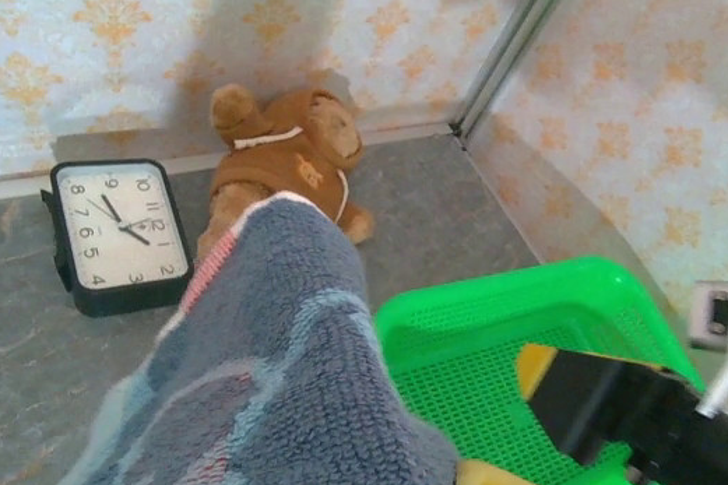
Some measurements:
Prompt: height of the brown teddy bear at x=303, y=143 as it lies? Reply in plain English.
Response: I'd say 0.129 m.

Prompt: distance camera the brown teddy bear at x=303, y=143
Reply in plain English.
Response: It's roughly 0.569 m from the lens.

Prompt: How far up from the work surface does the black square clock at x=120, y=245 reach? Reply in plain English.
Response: It's 0.040 m tall.

